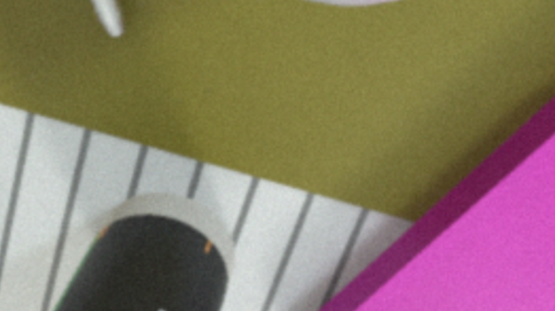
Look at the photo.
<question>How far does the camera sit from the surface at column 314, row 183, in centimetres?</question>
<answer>about 33.1 cm</answer>
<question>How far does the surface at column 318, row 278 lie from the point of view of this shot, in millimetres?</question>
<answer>about 357 mm</answer>
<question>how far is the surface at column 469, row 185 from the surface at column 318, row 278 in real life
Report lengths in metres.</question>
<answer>about 0.080 m</answer>
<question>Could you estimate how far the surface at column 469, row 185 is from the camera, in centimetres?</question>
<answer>about 31.3 cm</answer>
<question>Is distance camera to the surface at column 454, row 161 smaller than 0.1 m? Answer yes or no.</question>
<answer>no</answer>
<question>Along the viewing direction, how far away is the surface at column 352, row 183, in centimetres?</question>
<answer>about 32.8 cm</answer>
